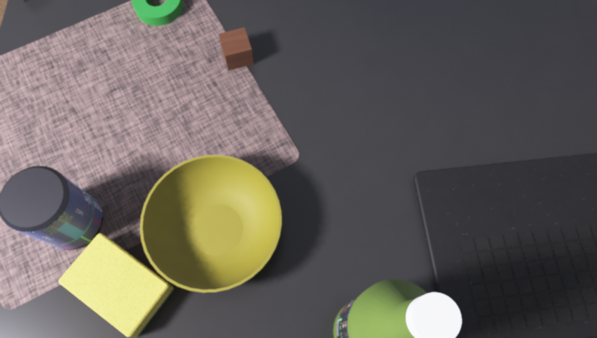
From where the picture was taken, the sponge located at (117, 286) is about 56 centimetres away.
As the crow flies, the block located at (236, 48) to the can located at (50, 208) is 31 centimetres.
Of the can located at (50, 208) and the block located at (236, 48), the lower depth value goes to the can.
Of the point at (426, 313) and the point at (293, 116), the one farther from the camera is the point at (293, 116).
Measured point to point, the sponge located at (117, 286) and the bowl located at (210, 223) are 13 centimetres apart.
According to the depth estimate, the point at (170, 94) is 68 centimetres from the camera.
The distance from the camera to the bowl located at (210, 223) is 62 centimetres.
